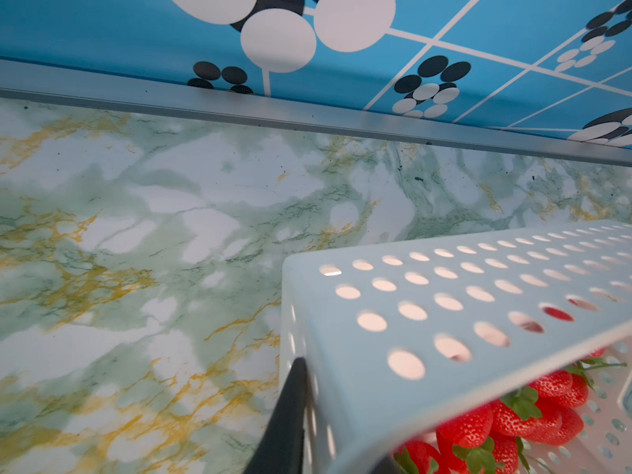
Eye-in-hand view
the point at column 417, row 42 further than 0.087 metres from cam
Yes.

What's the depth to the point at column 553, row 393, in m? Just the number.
0.202

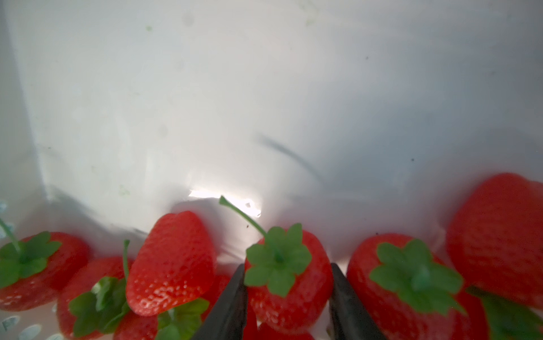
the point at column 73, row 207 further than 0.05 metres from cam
Yes.

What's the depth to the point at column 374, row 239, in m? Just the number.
0.087

